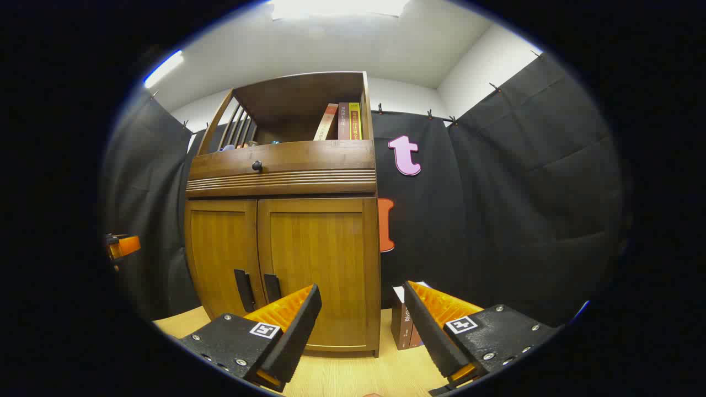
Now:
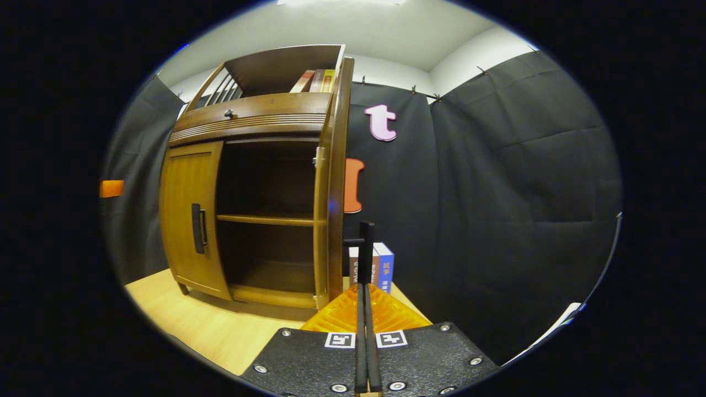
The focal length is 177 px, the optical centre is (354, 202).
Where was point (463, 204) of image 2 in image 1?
[490, 231]
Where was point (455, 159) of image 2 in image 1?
[479, 186]
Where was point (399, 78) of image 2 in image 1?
[410, 100]
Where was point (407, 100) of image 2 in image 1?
[425, 126]
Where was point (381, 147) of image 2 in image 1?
[408, 182]
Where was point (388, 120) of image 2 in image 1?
[411, 152]
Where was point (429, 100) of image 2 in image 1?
[446, 124]
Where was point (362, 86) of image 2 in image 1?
[380, 116]
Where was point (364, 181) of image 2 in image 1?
[395, 219]
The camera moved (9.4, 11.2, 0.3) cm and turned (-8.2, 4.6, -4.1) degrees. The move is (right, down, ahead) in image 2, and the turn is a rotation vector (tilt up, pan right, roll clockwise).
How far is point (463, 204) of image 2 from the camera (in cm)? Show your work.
In image 1: (490, 231)
Lens distortion: too large to triangulate
Depth ≈ 83.9 cm
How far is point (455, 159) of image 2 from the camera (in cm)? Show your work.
In image 1: (479, 186)
Lens distortion: too large to triangulate
Depth ≈ 92.0 cm
